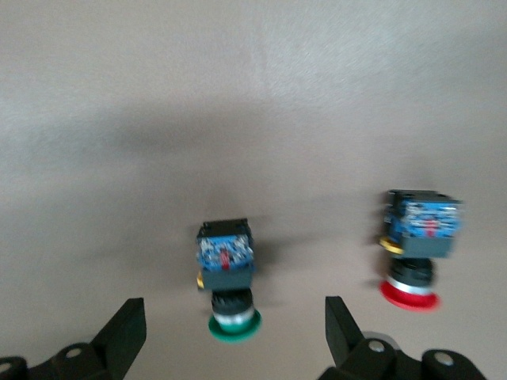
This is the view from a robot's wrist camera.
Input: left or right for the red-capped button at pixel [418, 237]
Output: right
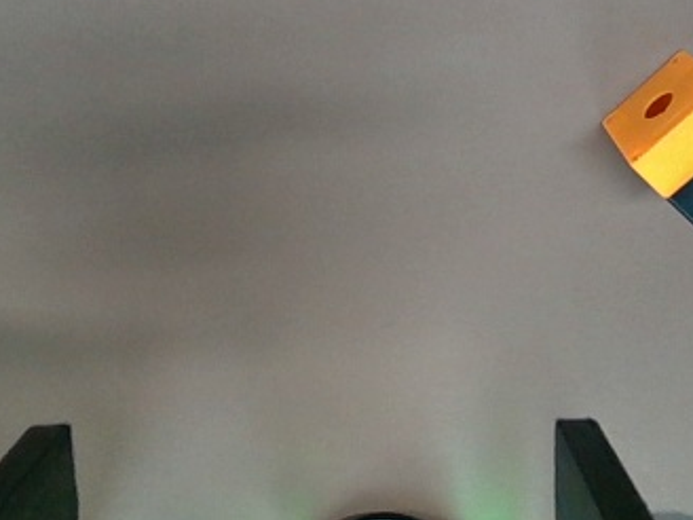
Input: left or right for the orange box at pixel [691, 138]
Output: right
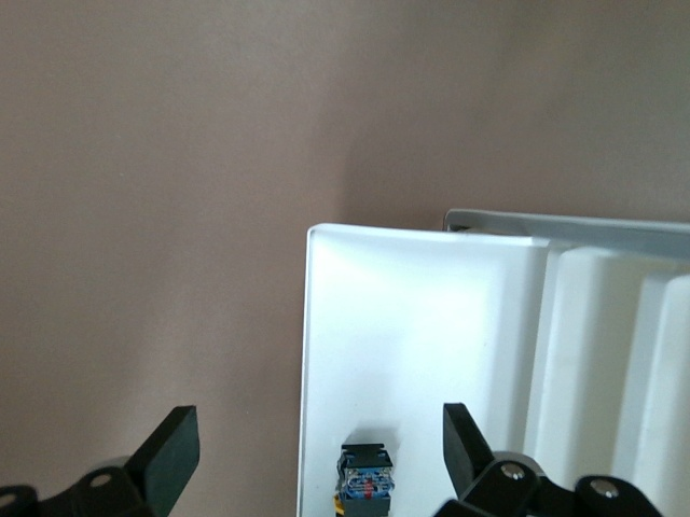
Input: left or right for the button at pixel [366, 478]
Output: right
